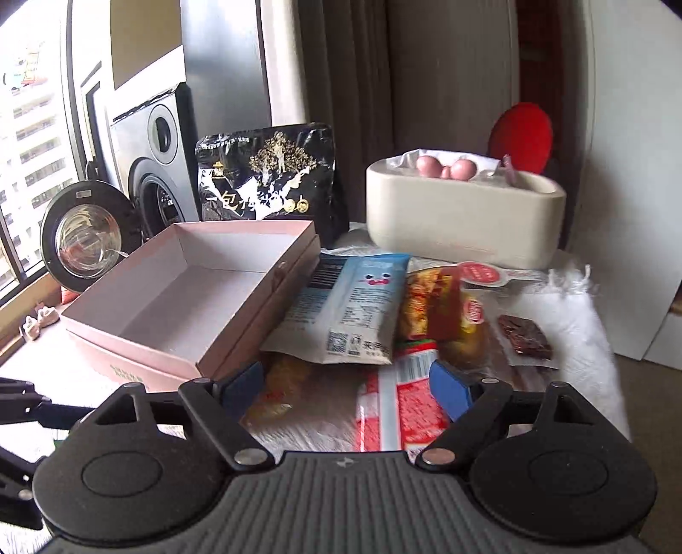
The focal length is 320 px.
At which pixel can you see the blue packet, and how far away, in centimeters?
(354, 307), 23.3 centimeters

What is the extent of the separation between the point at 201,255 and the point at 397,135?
57.0 cm

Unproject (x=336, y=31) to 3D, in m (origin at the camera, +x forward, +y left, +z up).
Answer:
(0.427, 0.017, 0.456)

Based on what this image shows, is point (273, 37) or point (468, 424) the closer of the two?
point (468, 424)

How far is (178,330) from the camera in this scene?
288 mm

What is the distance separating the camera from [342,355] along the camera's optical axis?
0.205m

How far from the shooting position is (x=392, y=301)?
240 mm

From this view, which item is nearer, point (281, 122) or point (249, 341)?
point (249, 341)

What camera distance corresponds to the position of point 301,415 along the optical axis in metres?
0.206

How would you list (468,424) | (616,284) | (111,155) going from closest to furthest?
(468,424) → (616,284) → (111,155)

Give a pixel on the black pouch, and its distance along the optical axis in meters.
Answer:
(268, 179), 0.405 meters

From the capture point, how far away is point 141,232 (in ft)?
3.682

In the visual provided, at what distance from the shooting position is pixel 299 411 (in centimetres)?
20.9

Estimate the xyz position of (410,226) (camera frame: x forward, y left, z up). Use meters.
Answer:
(0.352, -0.074, 0.070)

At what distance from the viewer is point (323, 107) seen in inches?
18.25

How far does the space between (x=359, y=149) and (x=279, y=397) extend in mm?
528

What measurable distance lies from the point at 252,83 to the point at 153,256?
1.353ft

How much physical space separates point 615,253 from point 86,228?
74.17 inches

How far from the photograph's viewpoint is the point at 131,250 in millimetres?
1114
